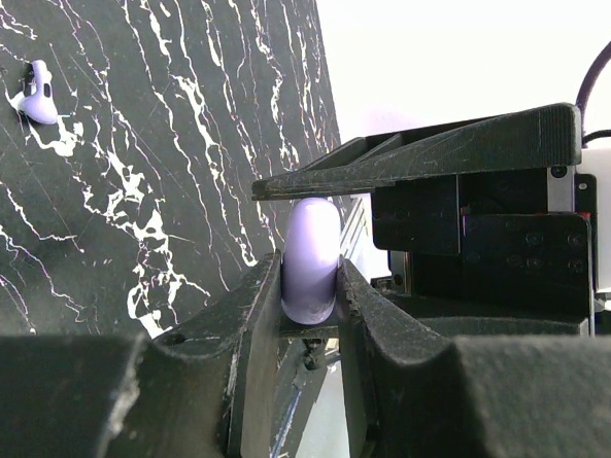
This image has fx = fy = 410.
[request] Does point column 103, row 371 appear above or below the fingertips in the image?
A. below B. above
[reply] A
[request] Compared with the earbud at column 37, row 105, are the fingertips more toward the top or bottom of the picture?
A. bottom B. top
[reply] A
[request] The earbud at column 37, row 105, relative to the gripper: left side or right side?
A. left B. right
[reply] A
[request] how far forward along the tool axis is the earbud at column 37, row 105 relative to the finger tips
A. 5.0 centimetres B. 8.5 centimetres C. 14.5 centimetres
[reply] B
